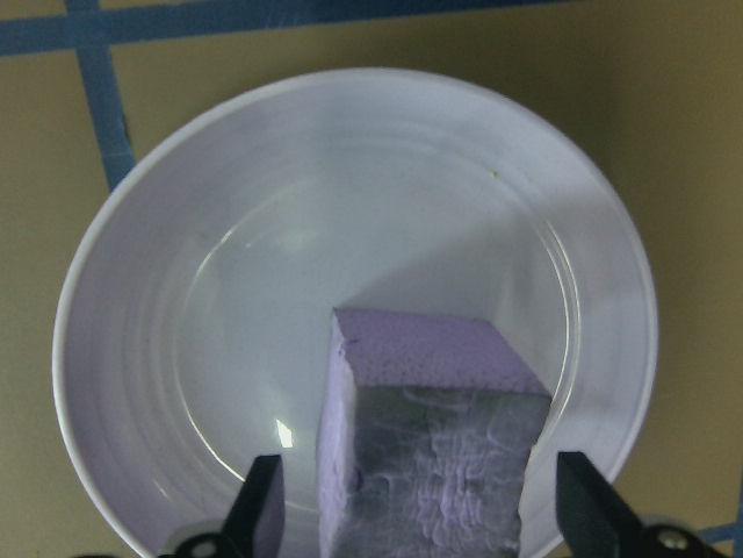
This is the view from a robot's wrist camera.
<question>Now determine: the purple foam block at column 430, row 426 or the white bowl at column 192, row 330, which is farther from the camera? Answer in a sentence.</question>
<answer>In terms of distance to the camera, between the purple foam block at column 430, row 426 and the white bowl at column 192, row 330 the larger belongs to the white bowl.</answer>
